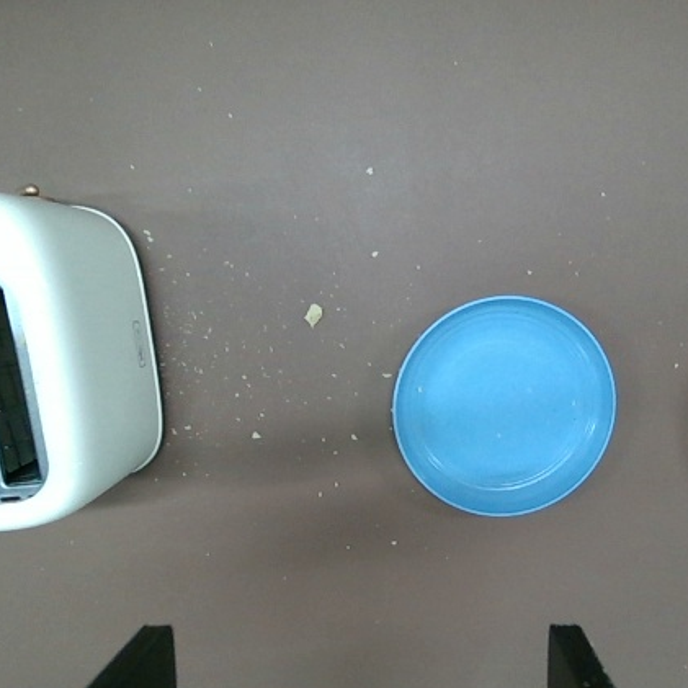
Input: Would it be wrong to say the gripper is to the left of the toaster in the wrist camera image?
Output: yes
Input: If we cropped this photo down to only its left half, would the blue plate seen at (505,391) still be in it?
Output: no
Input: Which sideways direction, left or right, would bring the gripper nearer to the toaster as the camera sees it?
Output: left
